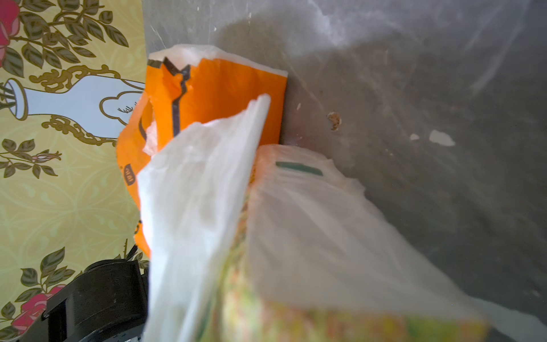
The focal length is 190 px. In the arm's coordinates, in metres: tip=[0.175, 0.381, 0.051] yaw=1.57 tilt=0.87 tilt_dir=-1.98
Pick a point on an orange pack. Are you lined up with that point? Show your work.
Orange pack: pixel (204, 83)
Where the gripper would land if it went straight down: (329, 248)
Error right in the image ≈ -0.039 m
Error up in the image ≈ 0.091 m
Image right, in the arm's axes = (cos(yaw), sin(yaw)) = (cos(1.57), sin(1.57)) = (0.001, 1.000)
Image up, in the arm's axes = (-sin(yaw), cos(yaw)) = (-1.000, 0.001)
Move = error right · image right + error up · image up = -0.039 · (0.001, 1.000) + 0.091 · (-1.000, 0.001) = (-0.091, -0.039) m
Target = tip + move = (0.175, 0.381) + (-0.091, -0.039) = (0.084, 0.342) m
Length of the move = √((-0.091)² + (-0.039)²) = 0.099 m
Lined up (within 0.02 m)? 0.099 ≥ 0.02, so no
